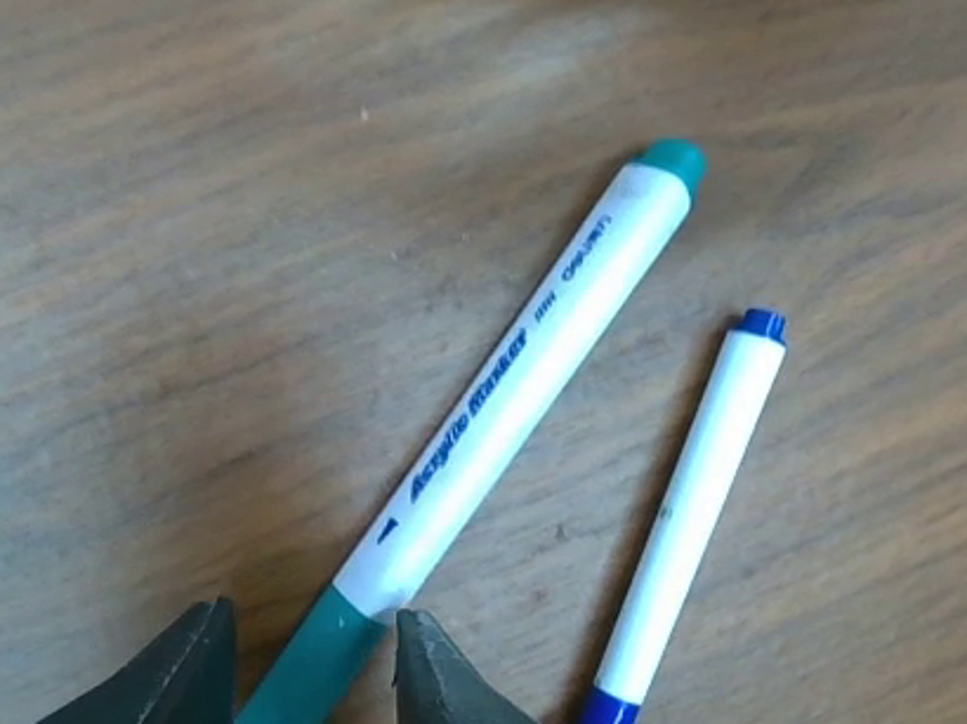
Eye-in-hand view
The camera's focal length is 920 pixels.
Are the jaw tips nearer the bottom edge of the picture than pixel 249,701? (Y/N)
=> N.
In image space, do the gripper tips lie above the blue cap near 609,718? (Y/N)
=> Y.
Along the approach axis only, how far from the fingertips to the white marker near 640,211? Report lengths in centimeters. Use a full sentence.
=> Looking down the gripper's axis, the fingertips are behind the white marker near 640,211 by 5.0 cm.
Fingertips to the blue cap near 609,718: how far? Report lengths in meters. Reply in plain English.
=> Straight-line range from the fingertips to the blue cap near 609,718: 0.055 m.
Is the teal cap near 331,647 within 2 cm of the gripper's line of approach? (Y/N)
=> Y.
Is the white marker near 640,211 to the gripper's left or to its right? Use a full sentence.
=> To reach the white marker near 640,211, the hand has to go right.
